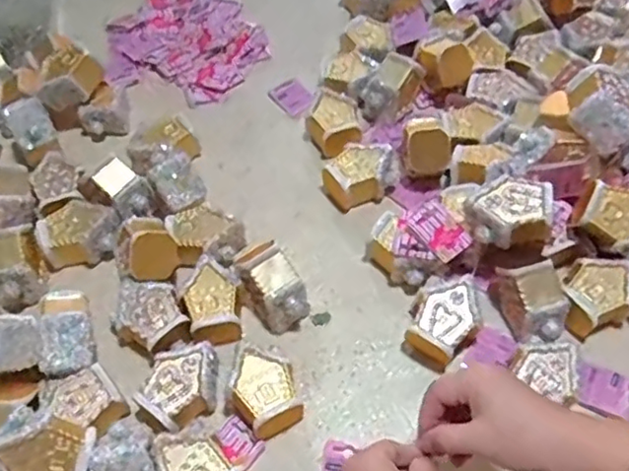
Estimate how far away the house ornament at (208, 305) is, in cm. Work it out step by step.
Opposite edges: (207, 256), (213, 344)
Actual span ~ 9.2 cm
Span in pixels = sqrt((213 - 207)**2 + (344 - 256)**2) = 88 px
Focal length ~ 620 px
Depth = focal length * actual span / span in pixels = 620 * 9.2 / 88 = 64.8 cm
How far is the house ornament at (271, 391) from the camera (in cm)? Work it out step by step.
Opposite edges: (260, 348), (260, 440)
Actual span ~ 8.7 cm
Span in pixels = 440 - 348 = 92 px
Depth = focal length * actual span / span in pixels = 620 * 8.7 / 92 = 58.6 cm
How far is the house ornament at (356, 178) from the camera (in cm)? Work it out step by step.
Opposite edges: (321, 177), (399, 177)
Actual span ~ 9.3 cm
Span in pixels = 399 - 321 = 78 px
Depth = focal length * actual span / span in pixels = 620 * 9.3 / 78 = 73.9 cm
